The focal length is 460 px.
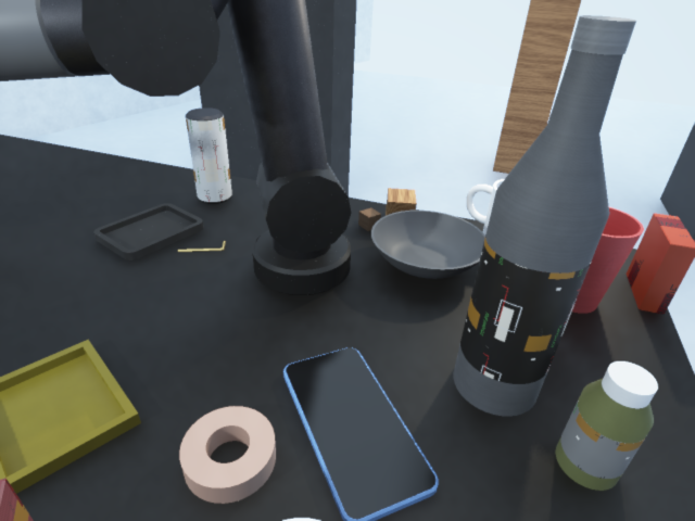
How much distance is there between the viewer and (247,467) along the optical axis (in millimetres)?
326

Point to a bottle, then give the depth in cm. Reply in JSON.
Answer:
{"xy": [607, 426], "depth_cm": 31.0}

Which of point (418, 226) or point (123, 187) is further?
point (123, 187)

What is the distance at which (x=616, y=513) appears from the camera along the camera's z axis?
32.7 centimetres

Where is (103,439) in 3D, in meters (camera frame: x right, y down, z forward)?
(-0.189, 0.138, 0.355)

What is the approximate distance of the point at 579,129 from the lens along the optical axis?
28.2 cm

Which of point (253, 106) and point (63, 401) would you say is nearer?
point (63, 401)

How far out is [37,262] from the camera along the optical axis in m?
0.560

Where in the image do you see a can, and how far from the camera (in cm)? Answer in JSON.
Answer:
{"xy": [209, 154], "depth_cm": 66.4}

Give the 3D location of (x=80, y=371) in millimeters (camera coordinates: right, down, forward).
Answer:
(-241, 100, 414)

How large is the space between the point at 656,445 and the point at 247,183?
25.49 inches

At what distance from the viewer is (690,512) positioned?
1.082 feet

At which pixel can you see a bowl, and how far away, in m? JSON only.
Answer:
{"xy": [428, 243], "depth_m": 0.624}

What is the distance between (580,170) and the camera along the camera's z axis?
0.942ft

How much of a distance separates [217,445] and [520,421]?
9.89 inches

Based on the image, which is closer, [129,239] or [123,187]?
[129,239]

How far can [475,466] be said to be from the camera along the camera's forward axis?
35.4 centimetres

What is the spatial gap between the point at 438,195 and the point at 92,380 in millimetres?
2017

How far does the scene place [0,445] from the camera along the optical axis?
350 millimetres

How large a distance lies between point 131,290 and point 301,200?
22.6 centimetres
